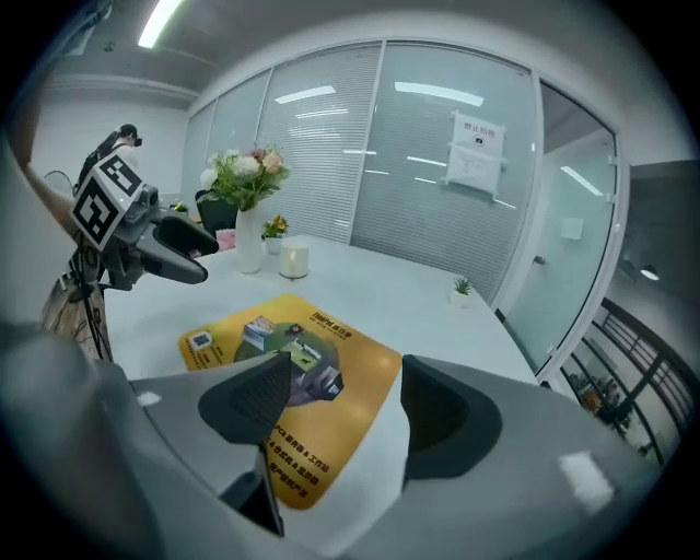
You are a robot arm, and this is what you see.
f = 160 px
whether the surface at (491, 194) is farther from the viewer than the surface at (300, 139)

No

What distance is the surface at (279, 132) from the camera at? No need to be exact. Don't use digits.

One thousand fifty-five millimetres

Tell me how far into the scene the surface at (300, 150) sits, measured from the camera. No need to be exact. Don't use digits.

One thousand fifty-one millimetres

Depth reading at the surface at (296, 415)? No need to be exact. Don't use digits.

One hundred forty-seven millimetres

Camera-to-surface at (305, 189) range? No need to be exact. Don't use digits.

One thousand one hundred forty-three millimetres

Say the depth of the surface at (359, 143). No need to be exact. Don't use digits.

Nine hundred one millimetres

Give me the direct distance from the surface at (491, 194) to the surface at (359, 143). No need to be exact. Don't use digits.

Eight hundred seventy-one millimetres

